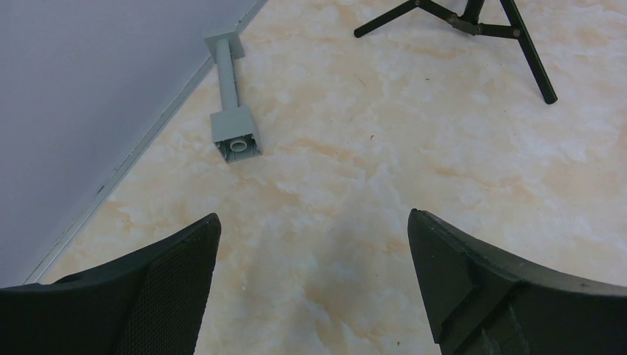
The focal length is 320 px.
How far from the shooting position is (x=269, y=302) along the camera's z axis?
0.700 feet

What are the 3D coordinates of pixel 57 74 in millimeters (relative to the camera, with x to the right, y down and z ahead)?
(-200, -79, 241)

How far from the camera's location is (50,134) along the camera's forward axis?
0.251 meters

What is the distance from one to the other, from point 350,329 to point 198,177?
0.167 m

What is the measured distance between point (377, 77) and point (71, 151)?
0.909ft

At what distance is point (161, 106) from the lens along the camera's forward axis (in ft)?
1.046

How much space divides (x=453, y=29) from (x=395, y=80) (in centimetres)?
9.2

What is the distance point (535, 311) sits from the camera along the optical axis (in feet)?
0.214

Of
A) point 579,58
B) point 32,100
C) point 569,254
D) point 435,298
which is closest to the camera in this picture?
point 435,298

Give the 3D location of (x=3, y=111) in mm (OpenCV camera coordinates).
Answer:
(-219, -46, 220)

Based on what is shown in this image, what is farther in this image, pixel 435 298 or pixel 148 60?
pixel 148 60

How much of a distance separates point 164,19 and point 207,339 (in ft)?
0.942

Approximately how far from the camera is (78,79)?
0.255 m

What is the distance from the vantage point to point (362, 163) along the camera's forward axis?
25.7cm

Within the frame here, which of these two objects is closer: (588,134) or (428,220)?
(428,220)

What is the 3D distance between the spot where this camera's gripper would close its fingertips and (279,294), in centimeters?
9.2

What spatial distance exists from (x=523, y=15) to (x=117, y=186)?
0.420 metres

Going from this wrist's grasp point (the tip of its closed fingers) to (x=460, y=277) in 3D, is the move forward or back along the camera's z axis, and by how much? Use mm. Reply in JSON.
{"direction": "back", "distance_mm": 51}

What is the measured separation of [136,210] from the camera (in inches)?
10.09

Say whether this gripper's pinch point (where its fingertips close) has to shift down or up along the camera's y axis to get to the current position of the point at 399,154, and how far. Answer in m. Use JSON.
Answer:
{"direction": "up", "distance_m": 0.038}

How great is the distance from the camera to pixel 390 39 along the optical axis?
1.060 ft

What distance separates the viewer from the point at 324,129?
277 millimetres

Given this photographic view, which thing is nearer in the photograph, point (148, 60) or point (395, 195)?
point (395, 195)

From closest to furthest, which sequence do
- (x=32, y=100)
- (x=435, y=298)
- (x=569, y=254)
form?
(x=435, y=298) → (x=569, y=254) → (x=32, y=100)

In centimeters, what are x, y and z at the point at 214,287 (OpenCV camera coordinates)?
(-7.2, 7.6, 22.1)

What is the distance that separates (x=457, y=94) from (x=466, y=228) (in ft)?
0.411

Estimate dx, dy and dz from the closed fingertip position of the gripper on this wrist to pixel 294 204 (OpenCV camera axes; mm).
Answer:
(-19, 1, 96)
